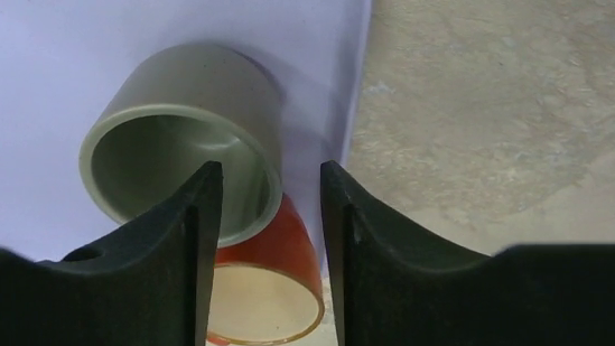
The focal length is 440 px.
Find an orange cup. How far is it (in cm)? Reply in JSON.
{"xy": [268, 296], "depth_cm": 18.1}
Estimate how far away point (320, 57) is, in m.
0.172
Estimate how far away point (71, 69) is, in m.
0.183
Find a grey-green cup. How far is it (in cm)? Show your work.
Location: (195, 105)
Edge pixels: (99, 117), (280, 160)
Size in pixels = sqrt((280 - 99)^2 + (160 - 117)^2) = 186 px
Physical size ≈ 5.6 cm
Depth = focal length * physical size / size in pixels = 440 * 5.6 / 186 = 13.2 cm
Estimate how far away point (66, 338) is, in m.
0.045
